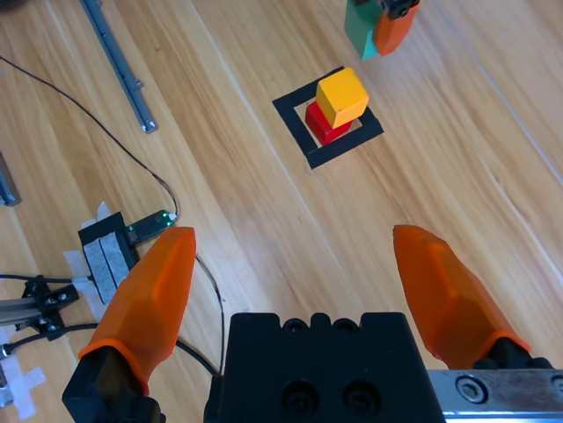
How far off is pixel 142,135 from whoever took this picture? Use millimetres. approx. 430 mm
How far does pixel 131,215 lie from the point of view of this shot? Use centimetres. approx. 41.4 cm
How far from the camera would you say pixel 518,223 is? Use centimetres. approx. 40.6 cm
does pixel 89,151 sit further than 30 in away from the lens no
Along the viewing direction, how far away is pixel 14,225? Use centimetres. approx. 41.4 cm
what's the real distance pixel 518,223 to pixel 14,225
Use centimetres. approx. 60.6 cm
